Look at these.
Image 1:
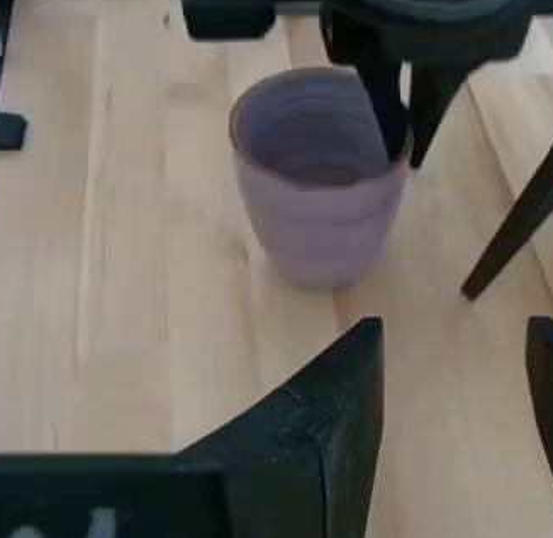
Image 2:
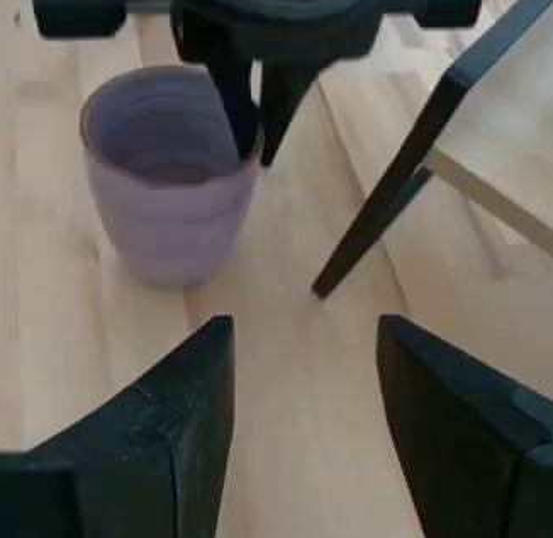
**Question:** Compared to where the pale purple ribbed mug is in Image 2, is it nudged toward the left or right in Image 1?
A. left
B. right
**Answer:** B

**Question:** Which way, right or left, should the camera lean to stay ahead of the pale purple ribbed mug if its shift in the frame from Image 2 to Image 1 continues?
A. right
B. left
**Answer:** A

